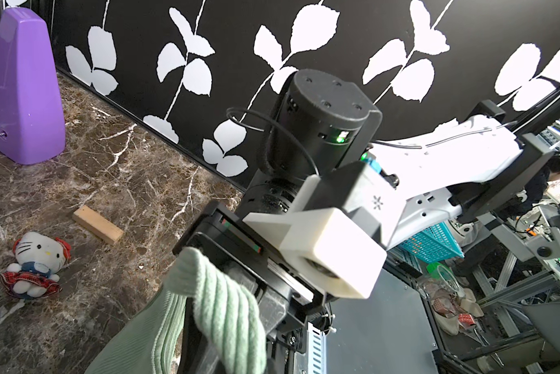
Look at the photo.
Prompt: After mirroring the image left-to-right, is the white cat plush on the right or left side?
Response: right

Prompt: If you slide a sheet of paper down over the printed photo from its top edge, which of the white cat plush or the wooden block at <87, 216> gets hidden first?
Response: the wooden block

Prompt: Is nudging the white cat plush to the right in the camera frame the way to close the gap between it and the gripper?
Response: yes

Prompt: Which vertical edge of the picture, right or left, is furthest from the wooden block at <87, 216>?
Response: right

